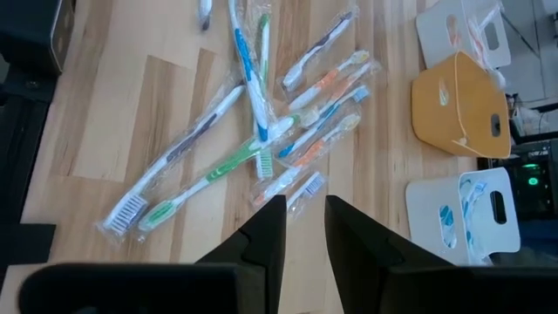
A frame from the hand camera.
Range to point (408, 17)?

I'd estimate 519 millimetres.

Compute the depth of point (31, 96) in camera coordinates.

Depth: 188 millimetres.

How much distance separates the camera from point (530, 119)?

Around 3049 millimetres.

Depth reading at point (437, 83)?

Close to 451 millimetres.

